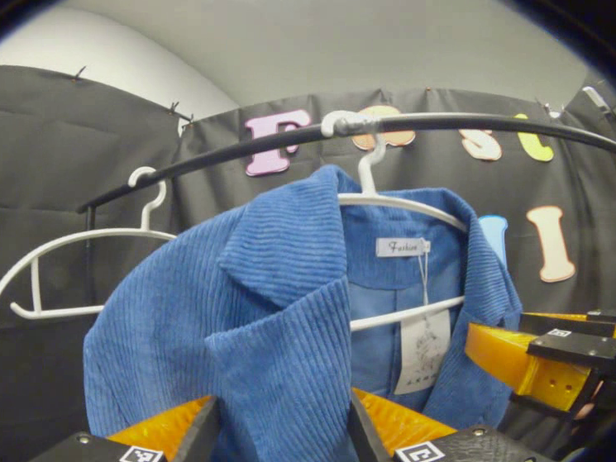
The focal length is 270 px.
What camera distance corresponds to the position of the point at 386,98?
1.045 m

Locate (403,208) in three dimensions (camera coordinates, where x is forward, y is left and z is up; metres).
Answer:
(0.232, -0.088, 0.025)

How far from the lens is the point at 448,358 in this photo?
0.705ft

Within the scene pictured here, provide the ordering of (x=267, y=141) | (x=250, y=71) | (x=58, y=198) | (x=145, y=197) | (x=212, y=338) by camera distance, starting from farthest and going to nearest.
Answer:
(x=250, y=71)
(x=145, y=197)
(x=58, y=198)
(x=267, y=141)
(x=212, y=338)

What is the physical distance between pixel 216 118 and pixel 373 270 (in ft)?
4.568

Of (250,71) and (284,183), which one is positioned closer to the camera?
(284,183)

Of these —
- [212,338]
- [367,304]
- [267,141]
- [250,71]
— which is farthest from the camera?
[250,71]

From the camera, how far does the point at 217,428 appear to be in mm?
105

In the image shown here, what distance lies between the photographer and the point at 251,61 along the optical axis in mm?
2131

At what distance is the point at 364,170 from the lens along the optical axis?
0.224m

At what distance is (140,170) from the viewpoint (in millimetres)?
312

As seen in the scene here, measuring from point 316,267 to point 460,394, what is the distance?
236 millimetres

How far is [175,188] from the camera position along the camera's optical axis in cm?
112.8

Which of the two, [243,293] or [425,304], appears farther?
[425,304]

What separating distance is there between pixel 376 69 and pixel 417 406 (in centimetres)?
302.2

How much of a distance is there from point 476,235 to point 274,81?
2958mm

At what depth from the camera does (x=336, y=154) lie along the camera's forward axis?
1031mm

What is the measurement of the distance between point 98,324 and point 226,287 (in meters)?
0.086

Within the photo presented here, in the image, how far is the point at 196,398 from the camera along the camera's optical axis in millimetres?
122

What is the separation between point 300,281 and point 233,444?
0.136m

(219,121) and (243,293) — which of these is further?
(219,121)

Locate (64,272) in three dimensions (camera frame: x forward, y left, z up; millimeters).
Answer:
(600, 821, -128)

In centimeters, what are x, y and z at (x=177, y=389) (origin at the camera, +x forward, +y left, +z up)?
(12.1, 7.9, -11.0)
